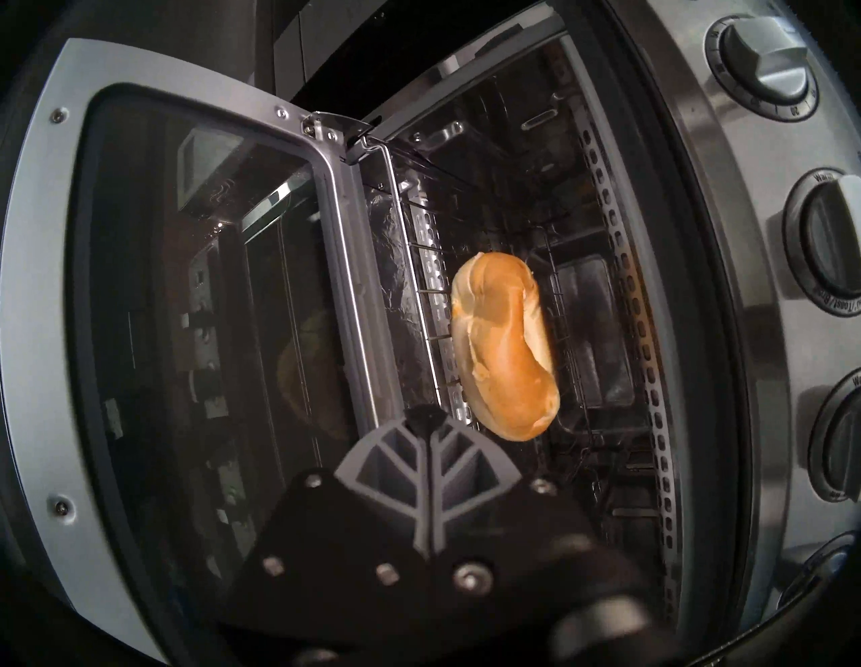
### Out of the bagel at pixel (506, 344) and the rack at pixel (432, 297), which one is the farther away? Reply in plain English.
Between the rack at pixel (432, 297) and the bagel at pixel (506, 344), the one that lies farther from the camera is the rack.

### I need the length of the bagel at pixel (506, 344). Reply in plain English.
At its longest, the bagel at pixel (506, 344) measures roughly 107 mm.

